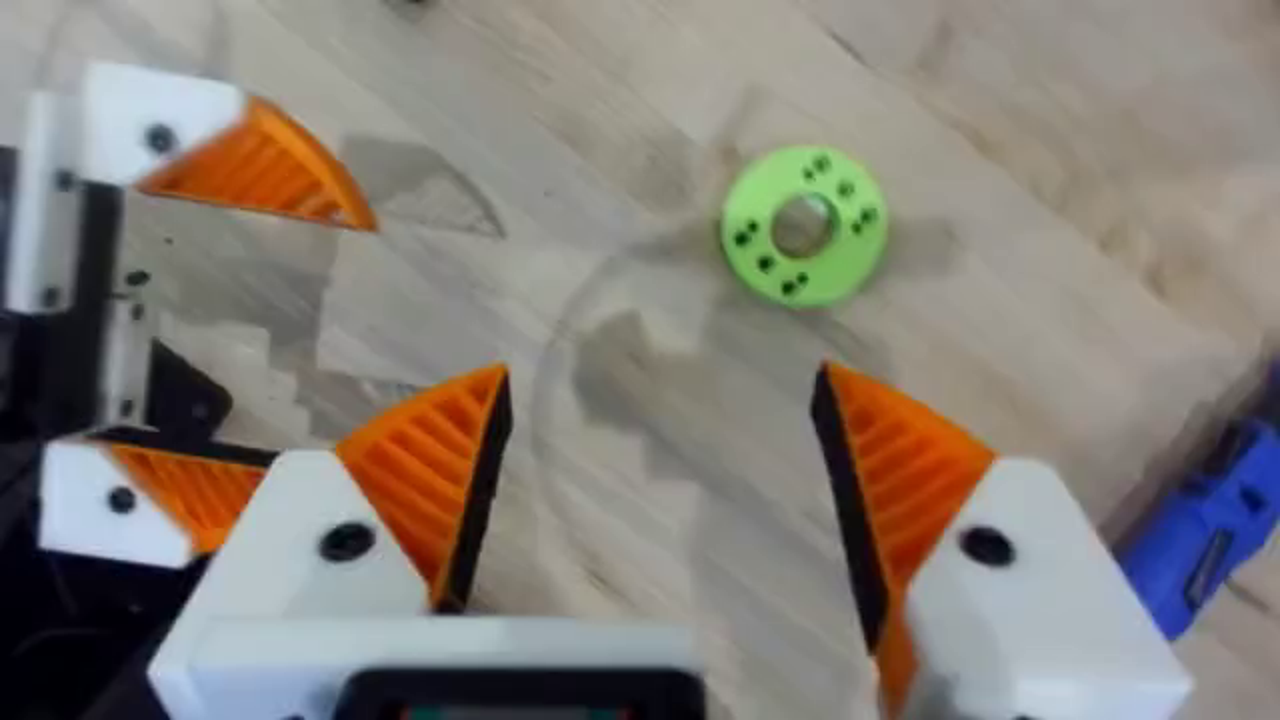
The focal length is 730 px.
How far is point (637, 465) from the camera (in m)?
0.440
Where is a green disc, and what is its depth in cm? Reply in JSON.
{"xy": [805, 227], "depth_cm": 41.4}
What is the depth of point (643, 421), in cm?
43.6
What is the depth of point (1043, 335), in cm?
42.0
